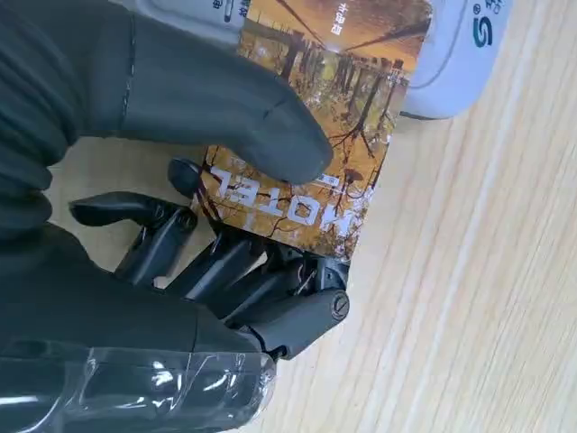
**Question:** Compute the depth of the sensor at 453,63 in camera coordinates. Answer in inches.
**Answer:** 4.5 in.

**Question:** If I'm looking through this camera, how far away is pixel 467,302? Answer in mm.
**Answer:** 160 mm.

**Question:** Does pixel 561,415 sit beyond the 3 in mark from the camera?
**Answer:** Yep.

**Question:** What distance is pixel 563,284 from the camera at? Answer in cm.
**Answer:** 16.0 cm.

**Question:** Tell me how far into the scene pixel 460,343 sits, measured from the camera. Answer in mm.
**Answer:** 165 mm.

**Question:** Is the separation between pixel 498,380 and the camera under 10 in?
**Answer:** Yep.

